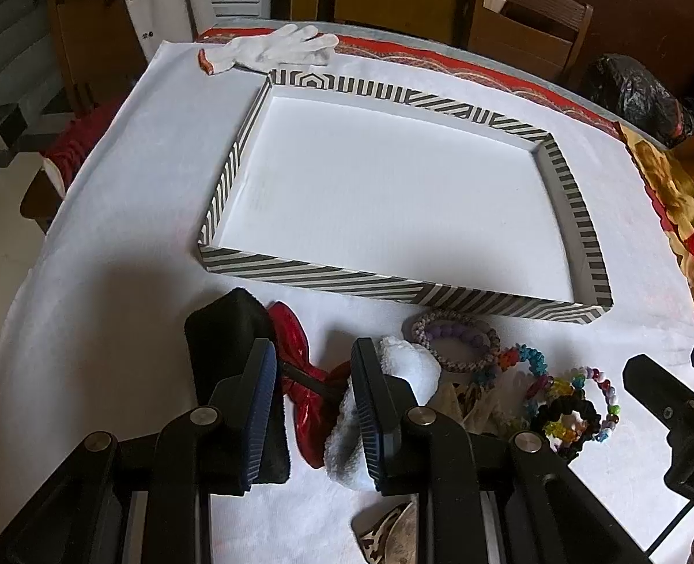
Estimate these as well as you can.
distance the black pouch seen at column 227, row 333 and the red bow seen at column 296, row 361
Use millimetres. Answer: 52 millimetres
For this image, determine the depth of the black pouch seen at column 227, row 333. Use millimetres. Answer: 173 millimetres
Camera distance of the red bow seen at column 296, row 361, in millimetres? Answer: 208 millimetres
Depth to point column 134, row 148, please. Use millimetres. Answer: 286 millimetres
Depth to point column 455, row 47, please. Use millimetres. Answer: 783 millimetres
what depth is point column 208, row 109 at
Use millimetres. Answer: 323 millimetres
